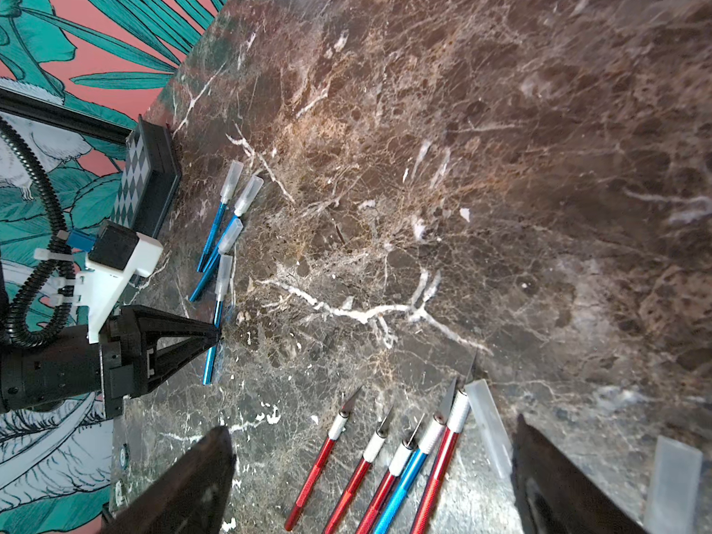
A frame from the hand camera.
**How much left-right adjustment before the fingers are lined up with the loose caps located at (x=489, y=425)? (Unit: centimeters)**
Right: 5.7 centimetres.

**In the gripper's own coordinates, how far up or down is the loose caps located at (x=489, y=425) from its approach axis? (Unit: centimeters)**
Down: 4.6 centimetres.

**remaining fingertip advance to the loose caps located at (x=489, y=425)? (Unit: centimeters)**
Around 4.1 centimetres.

